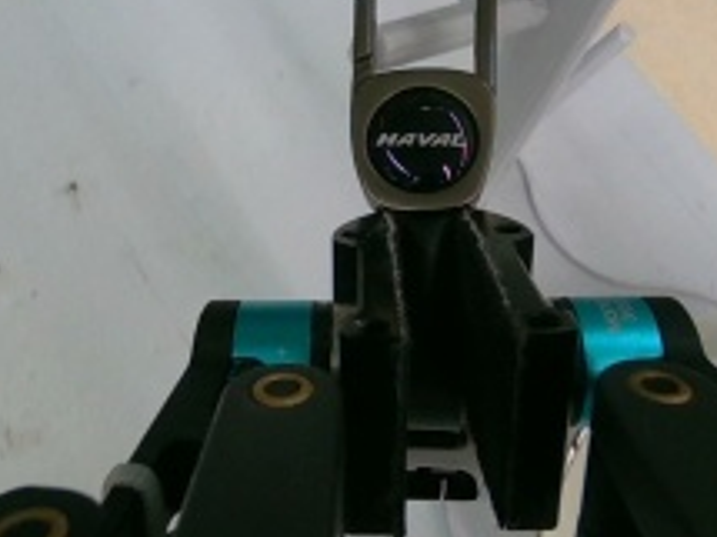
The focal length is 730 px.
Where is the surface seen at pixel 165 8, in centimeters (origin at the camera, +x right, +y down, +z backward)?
(-9.4, -12.6, -34.6)

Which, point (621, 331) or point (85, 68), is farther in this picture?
point (85, 68)

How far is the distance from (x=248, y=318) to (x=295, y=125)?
253 mm

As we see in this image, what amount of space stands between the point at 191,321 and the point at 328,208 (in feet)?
0.260

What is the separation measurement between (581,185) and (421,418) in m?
0.243

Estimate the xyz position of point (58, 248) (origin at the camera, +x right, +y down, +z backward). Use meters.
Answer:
(-0.137, -0.009, -0.329)

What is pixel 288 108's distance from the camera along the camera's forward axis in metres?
0.336

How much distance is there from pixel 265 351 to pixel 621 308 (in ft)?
0.146

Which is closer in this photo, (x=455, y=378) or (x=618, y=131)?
(x=455, y=378)

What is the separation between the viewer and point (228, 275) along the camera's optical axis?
1.066ft

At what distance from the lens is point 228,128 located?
13.21 inches

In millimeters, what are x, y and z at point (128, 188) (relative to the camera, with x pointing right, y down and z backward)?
(-106, -37, -332)

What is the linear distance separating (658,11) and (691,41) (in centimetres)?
2.1

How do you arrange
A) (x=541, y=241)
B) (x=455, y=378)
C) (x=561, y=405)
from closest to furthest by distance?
(x=561, y=405) → (x=455, y=378) → (x=541, y=241)

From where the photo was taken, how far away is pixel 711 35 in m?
0.336

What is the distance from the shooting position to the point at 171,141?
1.099 feet

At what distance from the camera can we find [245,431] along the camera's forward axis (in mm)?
66

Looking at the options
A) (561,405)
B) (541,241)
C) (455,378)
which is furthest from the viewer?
(541,241)

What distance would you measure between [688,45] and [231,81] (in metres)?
0.214

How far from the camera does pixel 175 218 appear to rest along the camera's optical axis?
0.329 metres

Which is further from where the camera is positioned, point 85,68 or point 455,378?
point 85,68

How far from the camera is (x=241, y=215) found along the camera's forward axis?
12.95 inches

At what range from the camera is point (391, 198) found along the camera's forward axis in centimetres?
11.8
